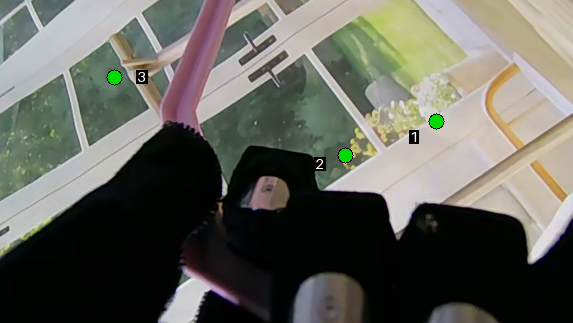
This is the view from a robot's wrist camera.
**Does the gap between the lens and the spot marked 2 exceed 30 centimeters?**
Yes

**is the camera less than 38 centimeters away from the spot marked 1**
No

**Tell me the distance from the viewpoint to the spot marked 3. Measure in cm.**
~73.1 centimeters

